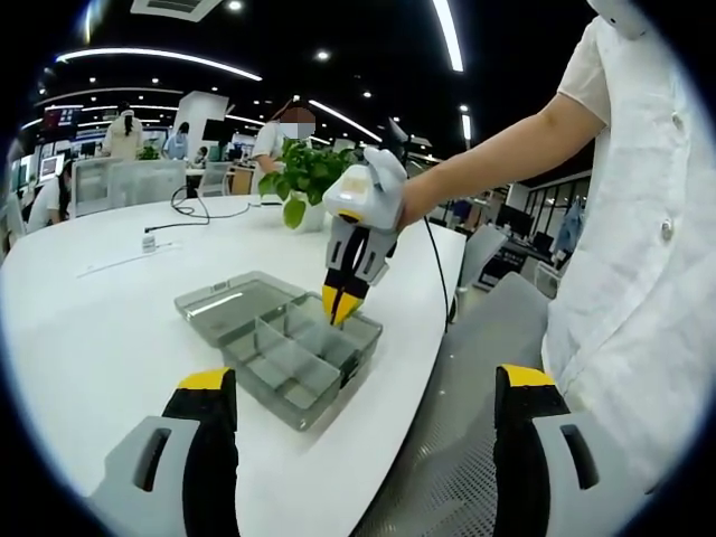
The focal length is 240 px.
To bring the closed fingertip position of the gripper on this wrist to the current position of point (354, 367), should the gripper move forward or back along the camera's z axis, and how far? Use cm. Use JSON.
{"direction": "forward", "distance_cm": 10.9}

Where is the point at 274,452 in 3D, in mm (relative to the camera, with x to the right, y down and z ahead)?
(-76, 158, 144)

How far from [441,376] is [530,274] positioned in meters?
2.75

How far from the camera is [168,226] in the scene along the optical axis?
524mm

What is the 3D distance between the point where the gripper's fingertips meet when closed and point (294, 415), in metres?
0.10

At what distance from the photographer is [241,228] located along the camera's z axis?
654 millimetres

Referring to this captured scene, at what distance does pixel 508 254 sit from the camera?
8.331ft

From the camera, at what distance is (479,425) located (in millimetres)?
161

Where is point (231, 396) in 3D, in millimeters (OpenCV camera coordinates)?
(-57, 56, 79)

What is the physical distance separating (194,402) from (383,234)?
0.24 meters

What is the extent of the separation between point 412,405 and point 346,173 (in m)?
0.26

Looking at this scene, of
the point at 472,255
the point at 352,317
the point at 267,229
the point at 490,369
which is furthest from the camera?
the point at 472,255

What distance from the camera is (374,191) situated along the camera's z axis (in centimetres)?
20.9

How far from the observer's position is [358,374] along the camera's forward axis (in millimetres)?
264

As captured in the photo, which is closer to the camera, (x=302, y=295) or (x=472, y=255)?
(x=302, y=295)

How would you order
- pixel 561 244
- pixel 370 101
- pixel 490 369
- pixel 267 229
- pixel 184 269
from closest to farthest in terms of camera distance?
pixel 490 369, pixel 184 269, pixel 267 229, pixel 561 244, pixel 370 101

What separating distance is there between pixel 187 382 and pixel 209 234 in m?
0.61

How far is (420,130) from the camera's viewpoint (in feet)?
15.62

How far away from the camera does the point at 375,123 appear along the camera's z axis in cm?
486.4

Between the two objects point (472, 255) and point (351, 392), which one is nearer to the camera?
point (351, 392)

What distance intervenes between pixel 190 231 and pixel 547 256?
10.755 feet

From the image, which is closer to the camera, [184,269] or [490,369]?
[490,369]

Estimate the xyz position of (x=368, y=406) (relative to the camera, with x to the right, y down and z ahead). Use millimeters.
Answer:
(6, 148, 221)

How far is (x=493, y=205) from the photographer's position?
17.079 feet

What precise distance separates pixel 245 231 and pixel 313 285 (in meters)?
0.36

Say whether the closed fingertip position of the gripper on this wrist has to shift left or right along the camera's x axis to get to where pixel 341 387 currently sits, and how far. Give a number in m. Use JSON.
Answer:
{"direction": "left", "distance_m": 0.025}

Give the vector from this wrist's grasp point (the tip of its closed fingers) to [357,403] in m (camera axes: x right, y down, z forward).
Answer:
(-0.010, 0.086, 0.106)
